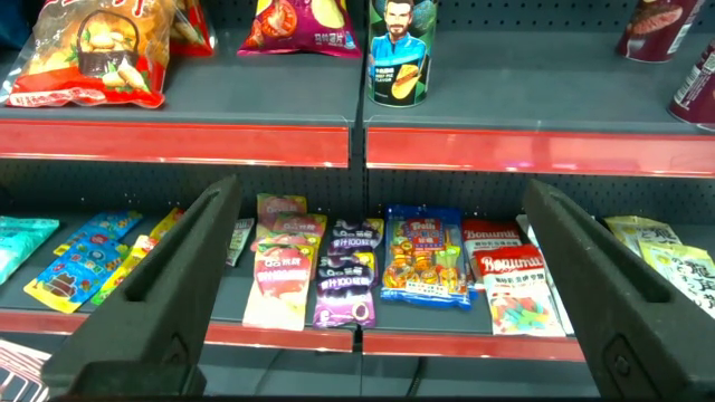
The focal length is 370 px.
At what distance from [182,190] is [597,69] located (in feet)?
2.689

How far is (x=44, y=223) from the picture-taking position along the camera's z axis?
2.834ft

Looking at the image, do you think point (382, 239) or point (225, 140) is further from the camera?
point (382, 239)

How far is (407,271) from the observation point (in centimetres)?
69.3

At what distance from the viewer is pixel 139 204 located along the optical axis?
893mm

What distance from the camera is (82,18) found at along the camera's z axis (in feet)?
1.334

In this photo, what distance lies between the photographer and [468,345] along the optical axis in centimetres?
64.8

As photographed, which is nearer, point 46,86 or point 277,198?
point 46,86

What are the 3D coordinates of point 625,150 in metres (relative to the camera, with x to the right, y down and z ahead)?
(0.260, -0.056, 0.356)

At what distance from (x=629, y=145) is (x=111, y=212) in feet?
3.238

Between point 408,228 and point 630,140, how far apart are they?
454 millimetres

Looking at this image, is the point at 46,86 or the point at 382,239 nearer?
the point at 46,86

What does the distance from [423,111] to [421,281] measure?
0.385 metres

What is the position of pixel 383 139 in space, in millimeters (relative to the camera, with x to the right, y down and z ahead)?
(27, -68, 365)

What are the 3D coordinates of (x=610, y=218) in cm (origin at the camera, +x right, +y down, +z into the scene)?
(56.6, 2.4, 82.1)

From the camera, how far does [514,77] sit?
1.468 feet

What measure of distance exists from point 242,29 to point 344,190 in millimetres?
368

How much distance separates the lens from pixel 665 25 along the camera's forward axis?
45.4 centimetres

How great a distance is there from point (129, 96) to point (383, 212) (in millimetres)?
557

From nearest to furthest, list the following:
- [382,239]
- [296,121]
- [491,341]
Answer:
[296,121] < [491,341] < [382,239]

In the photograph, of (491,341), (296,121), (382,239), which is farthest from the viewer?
(382,239)

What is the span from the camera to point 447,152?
0.365 meters

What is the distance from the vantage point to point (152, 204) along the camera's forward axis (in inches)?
35.06
